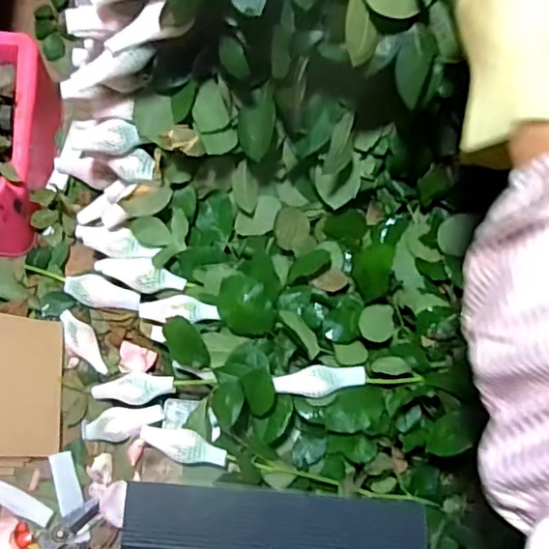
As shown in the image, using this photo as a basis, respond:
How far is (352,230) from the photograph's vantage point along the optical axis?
2.100ft

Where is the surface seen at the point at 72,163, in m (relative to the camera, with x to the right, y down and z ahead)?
(-0.230, -0.120, 0.650)

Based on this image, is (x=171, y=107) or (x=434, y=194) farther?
(x=434, y=194)

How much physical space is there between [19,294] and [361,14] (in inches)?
15.79

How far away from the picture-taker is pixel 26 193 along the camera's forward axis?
1.937 feet

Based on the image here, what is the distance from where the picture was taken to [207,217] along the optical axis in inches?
23.66

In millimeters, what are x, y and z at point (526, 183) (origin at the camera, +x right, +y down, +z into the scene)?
(137, -47, 370)

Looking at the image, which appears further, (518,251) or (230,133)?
(230,133)

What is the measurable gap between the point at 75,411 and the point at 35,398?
0.044 metres

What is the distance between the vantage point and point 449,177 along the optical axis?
1.977 feet

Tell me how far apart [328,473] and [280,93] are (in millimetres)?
344

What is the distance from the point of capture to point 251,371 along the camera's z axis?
52.2 cm

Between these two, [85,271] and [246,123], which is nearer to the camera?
[246,123]

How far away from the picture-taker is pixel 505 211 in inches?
14.84

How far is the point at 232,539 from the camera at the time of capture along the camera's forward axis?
38.8cm

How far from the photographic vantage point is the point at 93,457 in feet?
1.821

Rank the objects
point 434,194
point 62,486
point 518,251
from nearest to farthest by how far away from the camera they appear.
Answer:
point 518,251
point 62,486
point 434,194

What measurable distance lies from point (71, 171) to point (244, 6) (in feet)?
0.970

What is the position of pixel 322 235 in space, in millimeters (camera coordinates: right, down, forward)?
(42, -35, 621)

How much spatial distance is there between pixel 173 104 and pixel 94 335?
23.8cm

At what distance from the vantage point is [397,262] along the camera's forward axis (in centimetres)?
61.1

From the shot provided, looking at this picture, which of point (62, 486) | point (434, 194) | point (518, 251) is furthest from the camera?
point (434, 194)

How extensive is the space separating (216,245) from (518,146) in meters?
0.296
